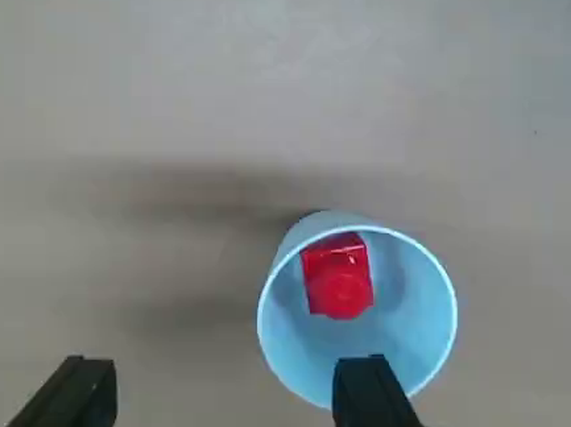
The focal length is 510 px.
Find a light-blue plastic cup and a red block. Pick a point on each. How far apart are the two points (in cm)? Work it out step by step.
Light-blue plastic cup: pixel (408, 326), depth ≈ 22.6 cm
Red block: pixel (338, 277), depth ≈ 22.5 cm
Offset in the image plane ≈ 3.8 cm
Depth offset = 22.6 − 22.5 = 0.1 cm
Distance = √(offset in the image plane² + depth offset²) = √(3.8² + 0.1²) = 3.8 cm
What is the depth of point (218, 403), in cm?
29.0
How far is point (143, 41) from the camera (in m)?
0.25
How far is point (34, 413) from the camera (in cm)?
10.6
